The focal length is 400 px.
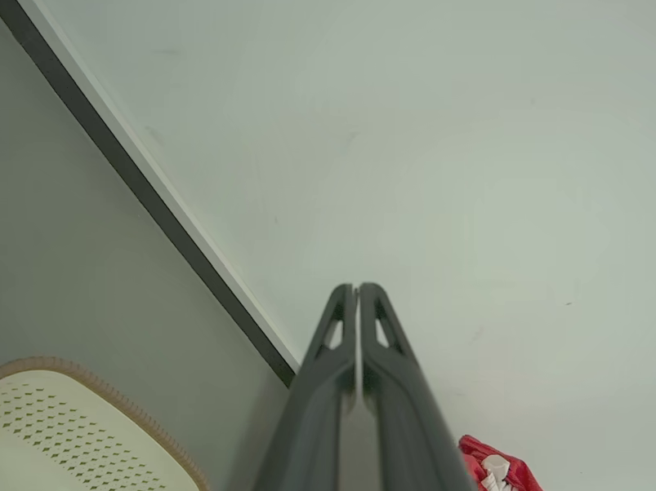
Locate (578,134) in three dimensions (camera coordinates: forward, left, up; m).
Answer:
(0.523, -0.337, 0.150)

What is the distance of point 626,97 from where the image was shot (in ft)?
1.603

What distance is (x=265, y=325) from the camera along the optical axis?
31.30 inches

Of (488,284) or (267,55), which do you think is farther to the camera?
(488,284)

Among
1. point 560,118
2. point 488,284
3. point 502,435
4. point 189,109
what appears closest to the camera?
point 560,118

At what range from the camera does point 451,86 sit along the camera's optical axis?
0.521 m

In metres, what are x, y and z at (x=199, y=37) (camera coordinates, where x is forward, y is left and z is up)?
(0.544, 0.169, 0.275)

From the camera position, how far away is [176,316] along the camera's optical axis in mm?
679

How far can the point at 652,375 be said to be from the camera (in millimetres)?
713

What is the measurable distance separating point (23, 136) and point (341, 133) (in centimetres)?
42.7

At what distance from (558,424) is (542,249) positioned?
467mm

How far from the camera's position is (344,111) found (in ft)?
1.839

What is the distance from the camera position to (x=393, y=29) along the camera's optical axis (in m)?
0.499

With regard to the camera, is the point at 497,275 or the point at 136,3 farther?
the point at 497,275

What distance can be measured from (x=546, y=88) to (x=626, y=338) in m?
0.486

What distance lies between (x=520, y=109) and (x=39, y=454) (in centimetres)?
70.2

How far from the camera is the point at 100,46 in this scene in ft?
1.876

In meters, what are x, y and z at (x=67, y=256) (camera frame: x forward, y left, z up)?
(0.548, 0.350, -0.015)

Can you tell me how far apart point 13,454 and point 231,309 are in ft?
1.365

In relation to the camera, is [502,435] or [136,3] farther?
[502,435]

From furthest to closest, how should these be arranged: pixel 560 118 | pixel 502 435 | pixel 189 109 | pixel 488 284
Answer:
pixel 502 435 → pixel 488 284 → pixel 189 109 → pixel 560 118

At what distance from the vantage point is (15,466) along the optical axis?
0.413 metres

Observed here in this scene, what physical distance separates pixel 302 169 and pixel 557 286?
464 mm
